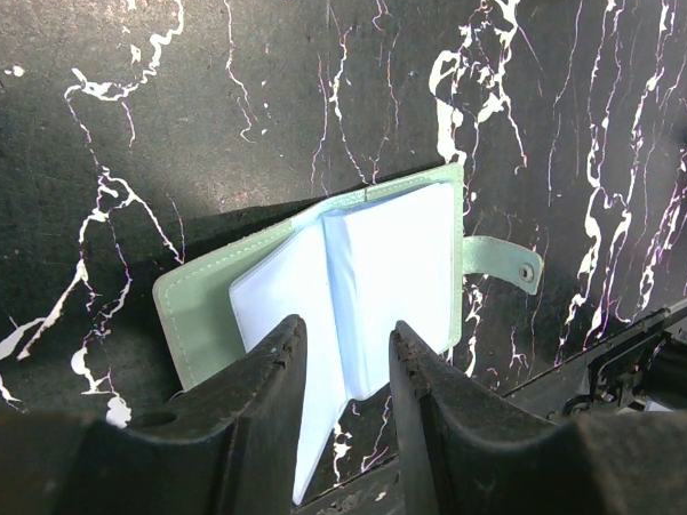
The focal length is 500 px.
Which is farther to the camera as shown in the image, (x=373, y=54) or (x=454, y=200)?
(x=454, y=200)

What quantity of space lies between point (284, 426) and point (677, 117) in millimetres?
395

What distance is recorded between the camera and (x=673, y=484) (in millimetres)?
30

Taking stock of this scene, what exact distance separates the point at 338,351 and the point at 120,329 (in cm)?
9.2

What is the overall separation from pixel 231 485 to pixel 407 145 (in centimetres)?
18.5

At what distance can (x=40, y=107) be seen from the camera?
0.142 meters

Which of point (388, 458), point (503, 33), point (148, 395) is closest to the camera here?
point (148, 395)

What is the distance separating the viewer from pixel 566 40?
0.868 feet

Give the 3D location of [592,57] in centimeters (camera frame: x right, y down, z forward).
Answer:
(14.4, -11.6, 28.2)

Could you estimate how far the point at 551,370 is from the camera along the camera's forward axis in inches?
14.36

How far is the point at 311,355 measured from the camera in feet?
0.680

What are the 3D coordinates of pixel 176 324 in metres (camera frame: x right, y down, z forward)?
(-0.057, 0.023, 0.168)

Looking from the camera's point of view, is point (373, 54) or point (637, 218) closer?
point (373, 54)

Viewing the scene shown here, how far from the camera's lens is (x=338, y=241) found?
0.202 metres

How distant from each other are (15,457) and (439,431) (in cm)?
4.9

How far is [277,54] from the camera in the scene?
0.580ft

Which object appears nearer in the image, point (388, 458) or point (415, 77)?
point (415, 77)

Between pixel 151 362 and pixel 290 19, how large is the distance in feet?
0.439

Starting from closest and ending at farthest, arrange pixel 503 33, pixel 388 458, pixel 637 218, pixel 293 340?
1. pixel 293 340
2. pixel 503 33
3. pixel 388 458
4. pixel 637 218

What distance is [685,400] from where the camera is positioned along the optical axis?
0.414 metres

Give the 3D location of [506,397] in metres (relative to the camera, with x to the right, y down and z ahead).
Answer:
(0.114, 0.098, 0.340)

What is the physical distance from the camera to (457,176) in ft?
0.801

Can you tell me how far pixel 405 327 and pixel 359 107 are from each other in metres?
0.109
